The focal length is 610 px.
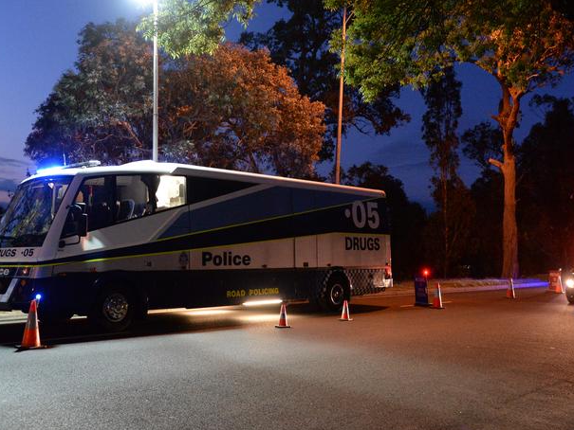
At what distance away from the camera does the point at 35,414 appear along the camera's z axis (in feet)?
19.7

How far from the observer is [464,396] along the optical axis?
270 inches

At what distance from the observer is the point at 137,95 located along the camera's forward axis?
24365 mm

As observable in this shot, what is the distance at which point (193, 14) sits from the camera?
13.9 metres

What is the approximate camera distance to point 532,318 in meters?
14.6

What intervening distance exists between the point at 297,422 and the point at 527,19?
10.4 meters

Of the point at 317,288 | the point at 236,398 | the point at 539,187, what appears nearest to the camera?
the point at 236,398

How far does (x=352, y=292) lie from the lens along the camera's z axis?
17132 millimetres

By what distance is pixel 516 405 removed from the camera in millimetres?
6487

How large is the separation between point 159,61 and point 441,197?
18.9 meters

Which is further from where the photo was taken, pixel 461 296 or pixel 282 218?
pixel 461 296

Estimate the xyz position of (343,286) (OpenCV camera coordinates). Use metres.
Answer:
(1.58, 1.99, 16.85)

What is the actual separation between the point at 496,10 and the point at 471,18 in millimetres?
705

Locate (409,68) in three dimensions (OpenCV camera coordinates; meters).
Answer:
(2.94, -3.52, 14.62)

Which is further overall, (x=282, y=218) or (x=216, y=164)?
(x=216, y=164)

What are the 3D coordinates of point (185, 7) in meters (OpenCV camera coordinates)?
(-2.32, -4.76, 13.89)

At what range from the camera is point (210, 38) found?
14247mm

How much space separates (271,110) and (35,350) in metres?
18.5

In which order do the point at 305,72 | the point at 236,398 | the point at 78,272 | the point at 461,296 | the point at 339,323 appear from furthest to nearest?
the point at 305,72, the point at 461,296, the point at 339,323, the point at 78,272, the point at 236,398

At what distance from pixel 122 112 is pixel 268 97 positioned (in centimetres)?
652

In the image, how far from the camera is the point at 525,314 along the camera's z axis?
50.7 ft

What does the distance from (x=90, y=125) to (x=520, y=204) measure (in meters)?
42.8

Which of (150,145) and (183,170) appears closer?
(183,170)
